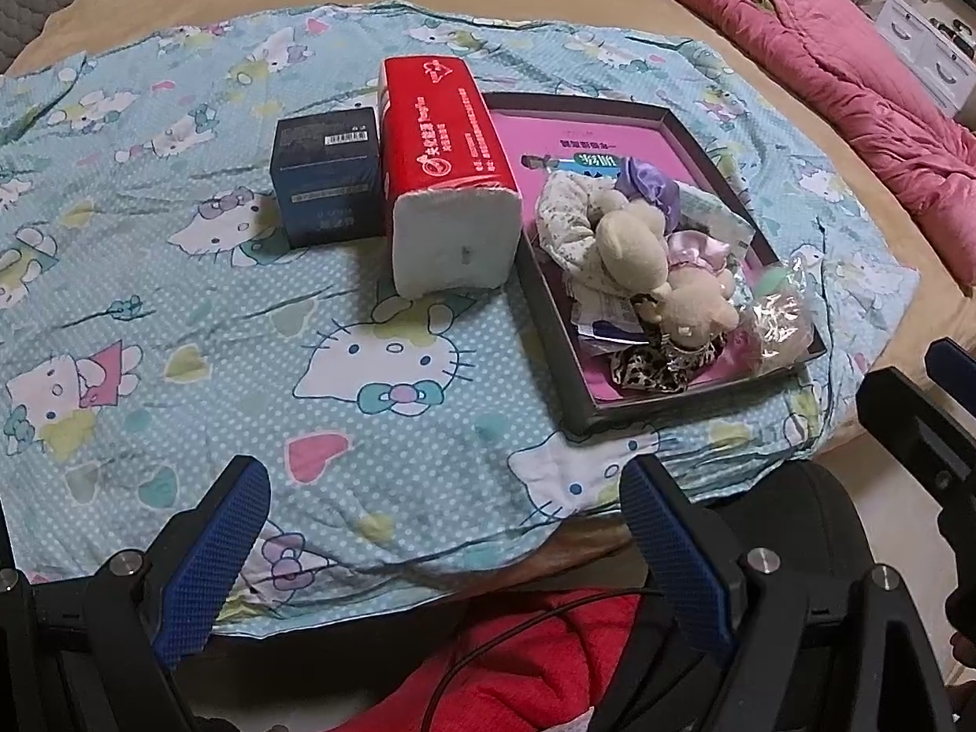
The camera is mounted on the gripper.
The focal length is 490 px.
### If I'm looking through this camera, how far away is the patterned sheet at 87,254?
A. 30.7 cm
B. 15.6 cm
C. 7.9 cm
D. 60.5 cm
A

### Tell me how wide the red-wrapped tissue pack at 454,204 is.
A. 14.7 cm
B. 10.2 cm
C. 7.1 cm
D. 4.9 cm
C

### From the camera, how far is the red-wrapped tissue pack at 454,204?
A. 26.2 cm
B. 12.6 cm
A

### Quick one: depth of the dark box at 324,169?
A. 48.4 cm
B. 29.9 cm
B

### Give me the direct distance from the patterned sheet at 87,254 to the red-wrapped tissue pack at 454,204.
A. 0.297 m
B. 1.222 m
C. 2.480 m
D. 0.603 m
A

